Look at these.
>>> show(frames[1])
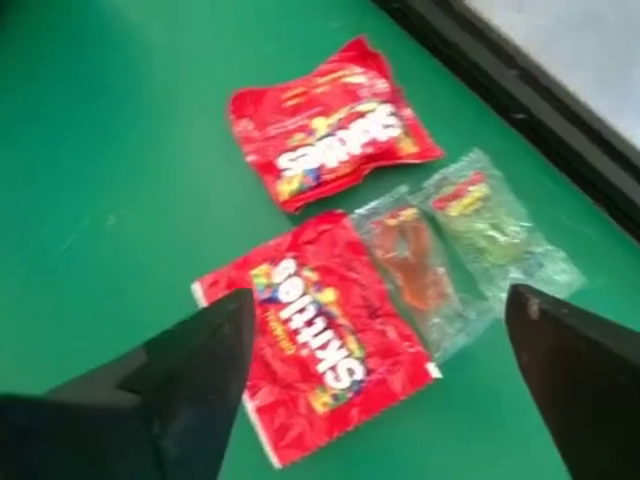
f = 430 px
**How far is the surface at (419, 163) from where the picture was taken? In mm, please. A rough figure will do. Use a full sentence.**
In camera coordinates, the surface at (419, 163) has a depth of 193 millimetres.

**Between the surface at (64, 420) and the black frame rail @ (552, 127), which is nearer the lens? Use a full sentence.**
Of the black frame rail @ (552, 127) and the surface at (64, 420), the camera is closer to the surface at (64, 420).

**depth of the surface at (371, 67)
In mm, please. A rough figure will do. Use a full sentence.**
The range from the camera to the surface at (371, 67) is 194 millimetres.

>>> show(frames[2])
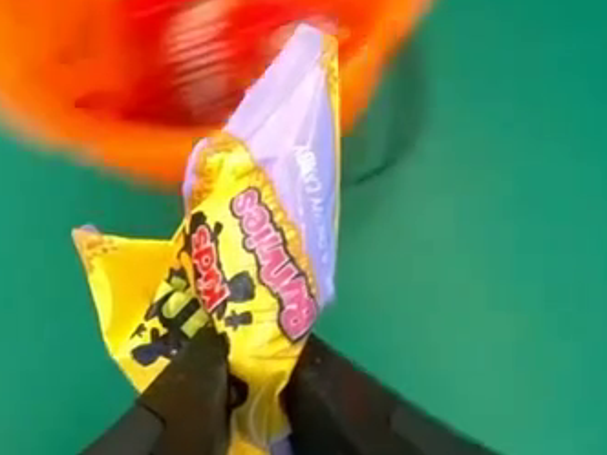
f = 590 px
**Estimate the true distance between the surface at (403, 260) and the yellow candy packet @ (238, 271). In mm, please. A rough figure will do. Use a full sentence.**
From the surface at (403, 260) to the yellow candy packet @ (238, 271) it is 224 millimetres.

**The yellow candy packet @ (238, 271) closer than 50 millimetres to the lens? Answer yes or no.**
No.

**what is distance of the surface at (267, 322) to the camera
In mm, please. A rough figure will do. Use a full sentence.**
The range from the camera to the surface at (267, 322) is 96 millimetres.

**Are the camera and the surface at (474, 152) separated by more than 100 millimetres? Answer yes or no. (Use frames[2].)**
Yes.

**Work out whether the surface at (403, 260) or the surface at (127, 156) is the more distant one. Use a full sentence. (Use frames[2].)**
Given the surface at (403, 260) and the surface at (127, 156), the farther one from the lens is the surface at (403, 260).

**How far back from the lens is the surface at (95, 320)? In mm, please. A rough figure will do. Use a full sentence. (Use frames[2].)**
The surface at (95, 320) appears at a camera distance of 312 millimetres.

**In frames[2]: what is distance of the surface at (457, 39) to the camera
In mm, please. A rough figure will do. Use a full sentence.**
Measured from the camera, the surface at (457, 39) is 335 millimetres away.

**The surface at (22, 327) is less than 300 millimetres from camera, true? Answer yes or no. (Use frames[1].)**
Yes.

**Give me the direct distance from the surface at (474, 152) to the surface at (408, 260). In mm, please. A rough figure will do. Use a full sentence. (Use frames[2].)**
The surface at (474, 152) and the surface at (408, 260) sit about 64 millimetres from each other.

